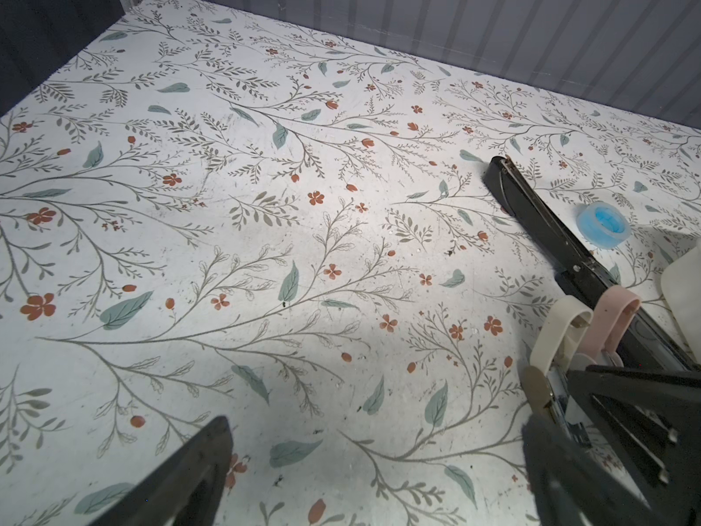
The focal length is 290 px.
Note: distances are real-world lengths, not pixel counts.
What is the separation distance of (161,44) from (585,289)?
0.549 metres

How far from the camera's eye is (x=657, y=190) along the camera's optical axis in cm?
38.2

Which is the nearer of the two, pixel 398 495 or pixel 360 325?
pixel 398 495

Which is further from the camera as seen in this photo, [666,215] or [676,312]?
[666,215]

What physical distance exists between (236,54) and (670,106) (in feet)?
2.568

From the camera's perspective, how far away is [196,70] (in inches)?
14.72

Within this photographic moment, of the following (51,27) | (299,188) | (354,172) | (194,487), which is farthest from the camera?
(51,27)

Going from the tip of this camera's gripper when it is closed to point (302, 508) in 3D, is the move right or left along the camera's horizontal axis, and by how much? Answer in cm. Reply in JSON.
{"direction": "left", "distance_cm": 3.5}

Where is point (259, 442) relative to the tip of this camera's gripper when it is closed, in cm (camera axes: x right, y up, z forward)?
(-6.3, -5.3, 9.4)

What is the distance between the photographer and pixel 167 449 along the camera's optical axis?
0.182 meters

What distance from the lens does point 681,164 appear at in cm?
42.7

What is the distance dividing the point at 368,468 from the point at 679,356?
0.263 metres

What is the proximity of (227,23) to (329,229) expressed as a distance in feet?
1.209

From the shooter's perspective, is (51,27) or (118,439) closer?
(118,439)

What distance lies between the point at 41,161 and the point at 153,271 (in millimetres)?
150

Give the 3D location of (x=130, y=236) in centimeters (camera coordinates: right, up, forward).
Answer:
(-17.2, 1.9, 25.0)

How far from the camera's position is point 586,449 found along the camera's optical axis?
0.661 feet

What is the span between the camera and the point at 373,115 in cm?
37.7

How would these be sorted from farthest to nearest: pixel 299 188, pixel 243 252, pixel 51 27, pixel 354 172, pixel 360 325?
1. pixel 51 27
2. pixel 354 172
3. pixel 299 188
4. pixel 243 252
5. pixel 360 325

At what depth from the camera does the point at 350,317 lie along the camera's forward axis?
235mm

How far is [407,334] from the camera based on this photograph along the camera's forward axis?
0.233 meters

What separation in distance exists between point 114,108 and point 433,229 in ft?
1.124

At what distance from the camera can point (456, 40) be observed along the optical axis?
49.3 cm

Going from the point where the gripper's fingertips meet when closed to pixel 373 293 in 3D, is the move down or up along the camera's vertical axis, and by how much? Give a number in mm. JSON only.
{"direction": "up", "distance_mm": 27}

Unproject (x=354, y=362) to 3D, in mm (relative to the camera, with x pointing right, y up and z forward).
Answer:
(4, -68, 218)

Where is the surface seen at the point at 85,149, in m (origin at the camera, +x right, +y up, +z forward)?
(-0.237, 0.096, 0.290)

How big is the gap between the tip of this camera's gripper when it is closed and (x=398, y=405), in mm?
123
